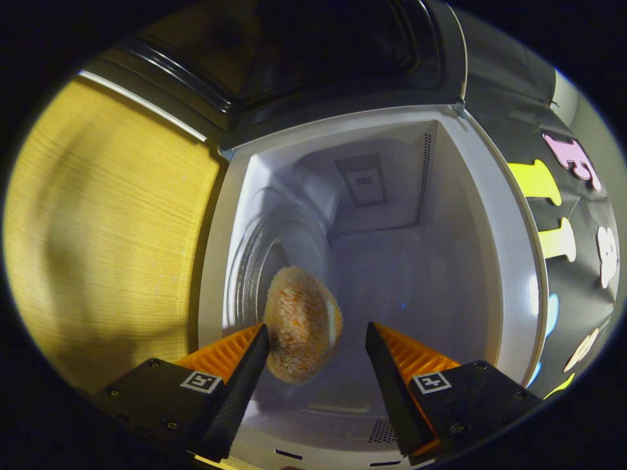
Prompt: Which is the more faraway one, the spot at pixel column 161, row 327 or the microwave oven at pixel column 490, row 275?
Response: The spot at pixel column 161, row 327.

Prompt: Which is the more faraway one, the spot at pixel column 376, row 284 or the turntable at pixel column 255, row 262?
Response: The spot at pixel column 376, row 284.

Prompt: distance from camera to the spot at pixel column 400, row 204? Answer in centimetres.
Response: Approx. 27.4 centimetres.

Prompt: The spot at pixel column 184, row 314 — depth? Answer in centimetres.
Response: Approx. 13.9 centimetres.

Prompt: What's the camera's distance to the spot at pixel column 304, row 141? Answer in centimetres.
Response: Approx. 16.7 centimetres.

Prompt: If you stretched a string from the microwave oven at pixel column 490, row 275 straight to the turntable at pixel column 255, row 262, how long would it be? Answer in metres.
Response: Approx. 0.167 metres.

